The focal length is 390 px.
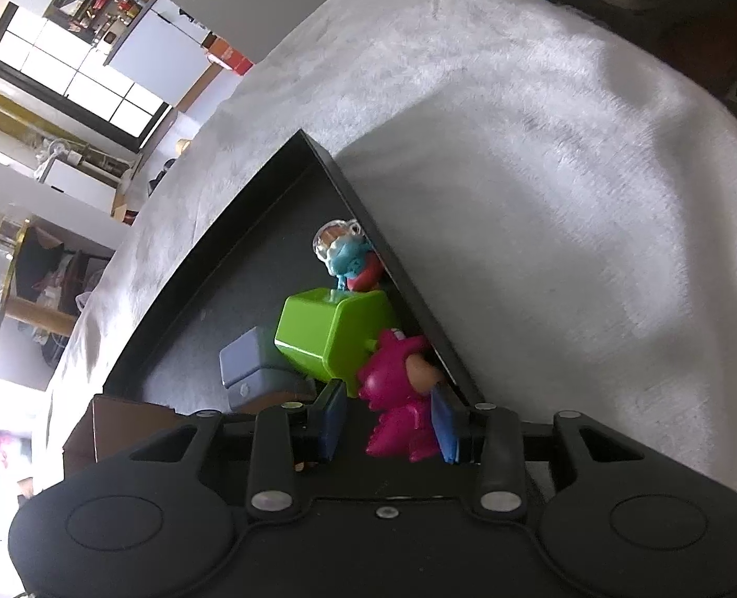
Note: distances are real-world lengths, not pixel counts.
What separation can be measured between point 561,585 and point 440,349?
0.140 metres

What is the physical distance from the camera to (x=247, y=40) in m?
1.212

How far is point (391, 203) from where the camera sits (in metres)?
0.256

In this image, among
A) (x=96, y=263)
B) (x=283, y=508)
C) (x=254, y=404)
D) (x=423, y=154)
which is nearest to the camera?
(x=283, y=508)

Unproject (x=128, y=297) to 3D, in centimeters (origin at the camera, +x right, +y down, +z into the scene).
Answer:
(-39.9, -0.1, 55.6)

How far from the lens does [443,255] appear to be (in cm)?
21.6

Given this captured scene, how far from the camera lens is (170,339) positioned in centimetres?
38.9

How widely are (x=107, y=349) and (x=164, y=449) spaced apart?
0.670 meters

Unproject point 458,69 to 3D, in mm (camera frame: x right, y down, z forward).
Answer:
(67, -175, 253)

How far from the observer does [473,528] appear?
50 millimetres

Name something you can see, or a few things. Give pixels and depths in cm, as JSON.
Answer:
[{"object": "magenta figurine", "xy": [397, 395], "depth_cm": 17.0}]

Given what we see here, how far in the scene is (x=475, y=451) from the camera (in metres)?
0.092

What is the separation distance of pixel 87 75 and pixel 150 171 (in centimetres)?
118.6

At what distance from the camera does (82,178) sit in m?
2.368

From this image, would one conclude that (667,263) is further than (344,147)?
No

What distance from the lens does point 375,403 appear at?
0.586 feet

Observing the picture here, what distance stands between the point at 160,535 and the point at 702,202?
218mm

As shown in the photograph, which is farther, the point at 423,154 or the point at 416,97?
the point at 416,97
